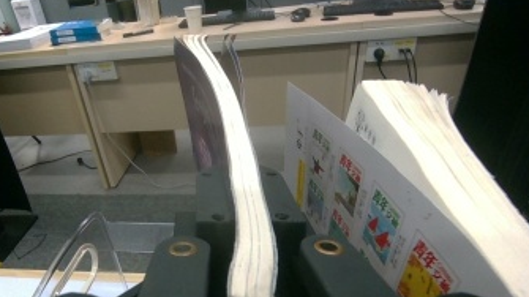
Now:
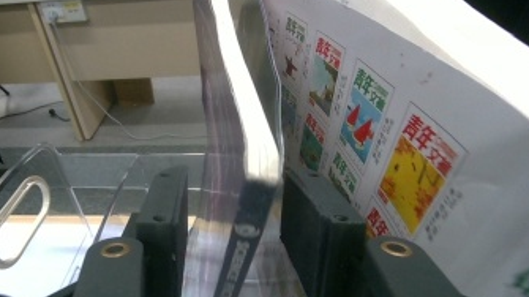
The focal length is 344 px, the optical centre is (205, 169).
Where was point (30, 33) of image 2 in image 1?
[66, 91]
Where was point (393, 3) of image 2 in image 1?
[401, 135]
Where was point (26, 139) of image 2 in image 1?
[54, 186]
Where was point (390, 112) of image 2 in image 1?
[402, 232]
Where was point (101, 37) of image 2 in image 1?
[130, 93]
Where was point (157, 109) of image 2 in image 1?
[179, 158]
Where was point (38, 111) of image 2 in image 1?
[67, 159]
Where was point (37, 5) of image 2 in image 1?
[74, 66]
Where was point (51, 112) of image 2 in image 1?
[79, 161]
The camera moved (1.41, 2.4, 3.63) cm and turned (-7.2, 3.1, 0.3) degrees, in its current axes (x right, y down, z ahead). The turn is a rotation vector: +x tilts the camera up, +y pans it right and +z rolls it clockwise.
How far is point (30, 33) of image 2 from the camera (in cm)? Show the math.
Same point in image 1: (66, 91)
Lens distortion: small
Corrected for the turn = (66, 91) rotated by (7.2, -3.1, -0.3) degrees = (37, 42)
Shift in y = 42 - 33 = 9 px, too small to triangulate
Estimated depth ~ 142.4 cm
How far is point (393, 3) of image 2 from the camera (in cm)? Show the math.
Same point in image 1: (401, 135)
Lens distortion: small
Corrected for the turn = (401, 135) rotated by (7.2, -3.1, -0.3) degrees = (380, 91)
Shift in y = 91 - 3 = 88 px
Pixels from centre = 91 - 169 = -78 px
Depth = (focal length * move down - pixels from centre * move ahead) / shift = (344 * 2.4 - (-78) * 3.63) / 88 = (825.6 - (-283.14)) / 88 = 1108.74 / 88 = 12.6 cm
